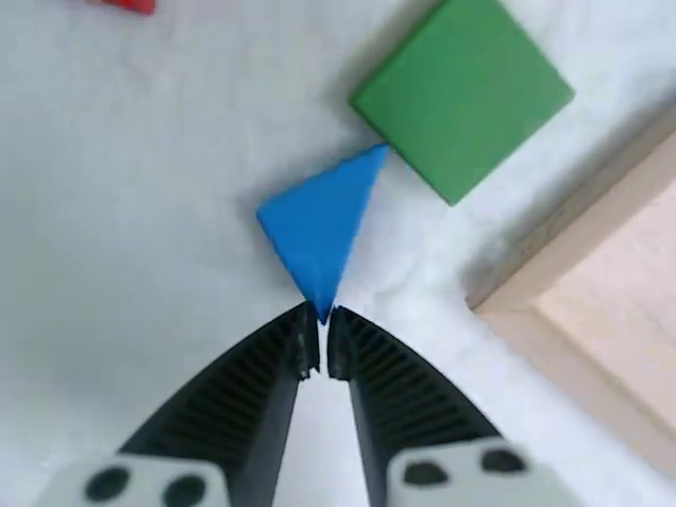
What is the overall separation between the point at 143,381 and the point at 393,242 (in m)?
0.08

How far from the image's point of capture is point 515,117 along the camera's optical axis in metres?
0.11

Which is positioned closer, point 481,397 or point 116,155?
point 116,155

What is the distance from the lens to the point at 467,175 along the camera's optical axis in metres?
0.11

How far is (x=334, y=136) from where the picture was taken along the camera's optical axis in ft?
0.38

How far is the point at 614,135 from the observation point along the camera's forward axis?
0.12 m

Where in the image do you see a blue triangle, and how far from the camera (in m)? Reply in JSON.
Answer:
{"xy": [318, 226], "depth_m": 0.117}

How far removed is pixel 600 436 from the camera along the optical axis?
0.15 metres

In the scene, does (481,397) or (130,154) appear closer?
(130,154)

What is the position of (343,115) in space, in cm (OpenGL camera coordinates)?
(-0.1, 3.3, -11.5)

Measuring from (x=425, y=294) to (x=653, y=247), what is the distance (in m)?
0.06

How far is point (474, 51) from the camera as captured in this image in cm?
10.6

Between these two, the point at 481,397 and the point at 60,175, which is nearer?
the point at 60,175

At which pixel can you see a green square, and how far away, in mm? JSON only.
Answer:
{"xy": [464, 95], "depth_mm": 108}

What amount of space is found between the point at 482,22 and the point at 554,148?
0.117ft

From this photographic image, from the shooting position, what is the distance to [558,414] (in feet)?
0.48

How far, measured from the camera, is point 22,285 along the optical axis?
0.13 m

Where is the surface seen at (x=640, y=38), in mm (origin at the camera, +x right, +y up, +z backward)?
(67, 50, -110)

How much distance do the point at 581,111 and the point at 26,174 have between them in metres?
0.14
